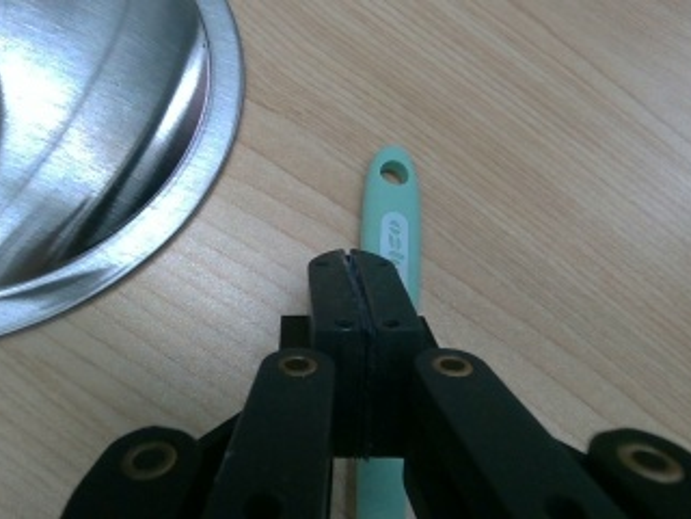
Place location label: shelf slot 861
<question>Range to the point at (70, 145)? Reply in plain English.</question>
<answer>Along the camera's viewing axis, the point at (70, 145) is 11.3 centimeters out.</answer>
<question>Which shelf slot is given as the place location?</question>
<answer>Shelf slot 861</answer>
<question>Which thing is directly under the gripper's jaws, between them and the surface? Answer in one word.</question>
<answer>Handle</answer>
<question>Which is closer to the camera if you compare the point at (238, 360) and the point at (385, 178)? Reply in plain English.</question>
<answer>Between the point at (238, 360) and the point at (385, 178), the one more in the foreground is the point at (238, 360).</answer>
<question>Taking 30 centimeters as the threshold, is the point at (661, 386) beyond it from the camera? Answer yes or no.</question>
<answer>no</answer>
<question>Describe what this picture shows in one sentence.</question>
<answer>A black gripper with closed jaws is above a mint-green handle on a light wood-grain surface, with part of a shiny round metal object at the upper left.</answer>
